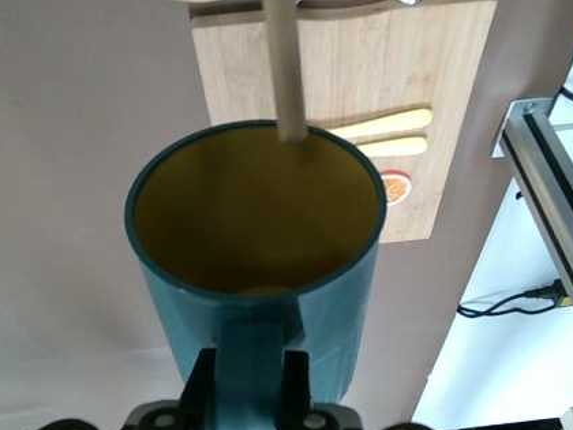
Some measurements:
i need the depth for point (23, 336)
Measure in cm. 81.1 cm
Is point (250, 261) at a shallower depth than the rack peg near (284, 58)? No
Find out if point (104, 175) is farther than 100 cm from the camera No
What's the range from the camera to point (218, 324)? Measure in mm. 151 mm
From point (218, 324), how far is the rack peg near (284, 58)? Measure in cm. 8.7 cm
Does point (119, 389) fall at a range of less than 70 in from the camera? Yes
